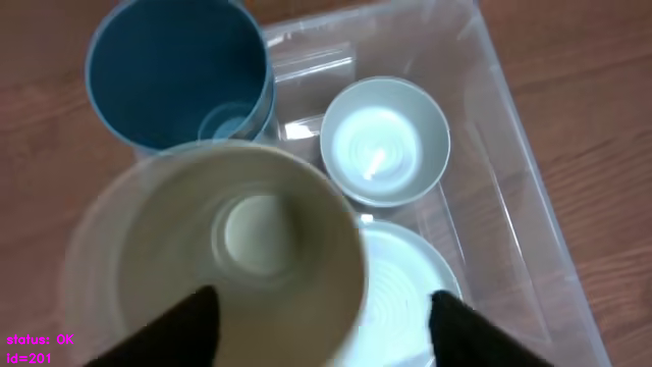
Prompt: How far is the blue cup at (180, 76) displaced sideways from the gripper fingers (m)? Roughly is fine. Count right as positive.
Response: -0.10

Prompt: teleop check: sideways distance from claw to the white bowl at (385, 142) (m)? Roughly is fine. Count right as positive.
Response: +0.06

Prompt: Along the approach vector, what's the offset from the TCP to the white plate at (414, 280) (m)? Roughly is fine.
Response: 0.19

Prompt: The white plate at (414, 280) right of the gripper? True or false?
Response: true

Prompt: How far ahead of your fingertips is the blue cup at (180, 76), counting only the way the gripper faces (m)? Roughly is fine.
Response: 0.16

